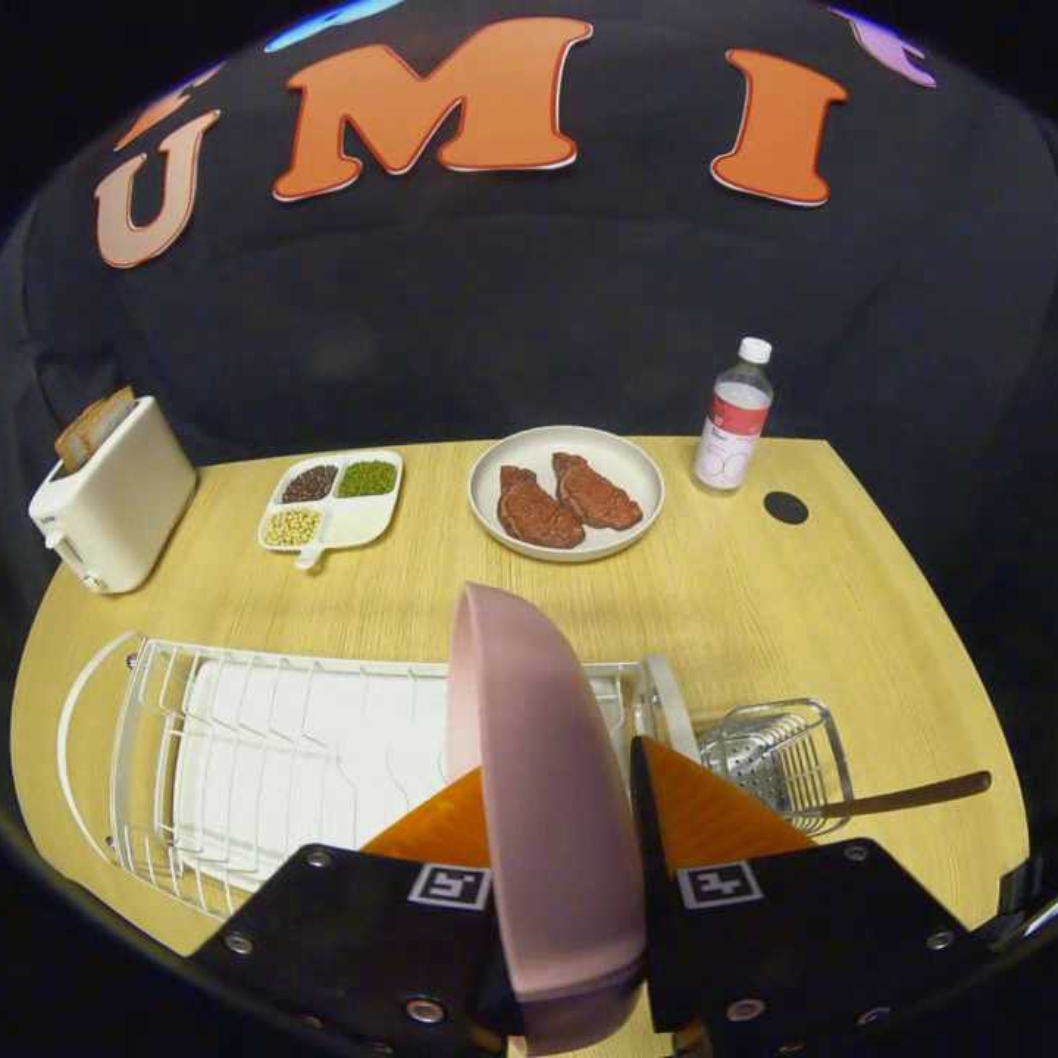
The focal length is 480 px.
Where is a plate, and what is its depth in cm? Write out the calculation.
Location: (613, 457)
Edges: (469, 493), (663, 493)
Span in the image = 663 - 469 = 194 px
Physical span ≈ 18.7 cm
Depth = focal length × physical span / span in the image = 480 × 18.7 / 194 = 46.3 cm
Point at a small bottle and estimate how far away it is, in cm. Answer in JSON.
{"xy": [744, 391], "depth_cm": 40.0}
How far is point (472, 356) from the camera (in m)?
0.513
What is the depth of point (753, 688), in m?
0.330
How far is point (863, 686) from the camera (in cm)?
32.6
